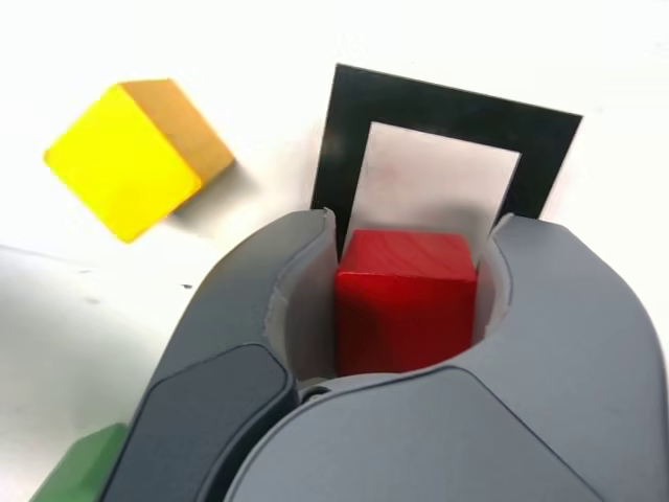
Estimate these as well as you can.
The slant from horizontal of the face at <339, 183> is 0 deg.
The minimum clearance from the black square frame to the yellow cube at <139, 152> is 3 cm.
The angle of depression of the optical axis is 65 deg.
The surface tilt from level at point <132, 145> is 1 deg.
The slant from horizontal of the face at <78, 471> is 86 deg.
